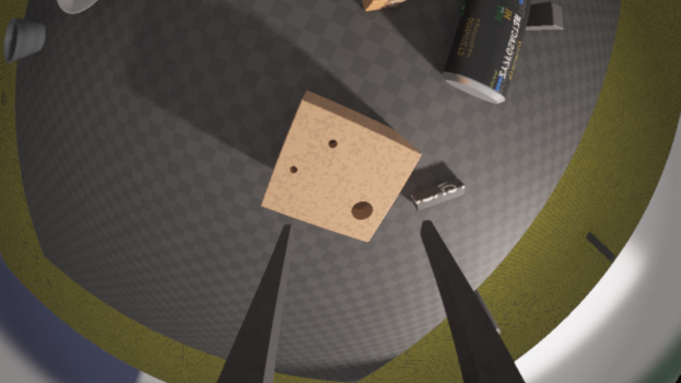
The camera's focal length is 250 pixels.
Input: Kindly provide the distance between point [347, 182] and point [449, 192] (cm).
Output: 12
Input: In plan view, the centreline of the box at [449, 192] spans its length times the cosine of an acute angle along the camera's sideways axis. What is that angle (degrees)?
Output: 16
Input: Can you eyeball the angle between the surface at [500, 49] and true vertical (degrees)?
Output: 78
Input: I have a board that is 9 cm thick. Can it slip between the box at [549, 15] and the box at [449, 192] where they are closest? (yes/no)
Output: yes
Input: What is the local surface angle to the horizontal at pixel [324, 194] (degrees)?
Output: 0
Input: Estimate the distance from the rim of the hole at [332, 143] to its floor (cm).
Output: 1
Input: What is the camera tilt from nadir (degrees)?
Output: 29
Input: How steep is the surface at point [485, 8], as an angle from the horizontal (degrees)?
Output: 51
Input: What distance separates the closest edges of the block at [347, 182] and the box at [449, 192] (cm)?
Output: 4
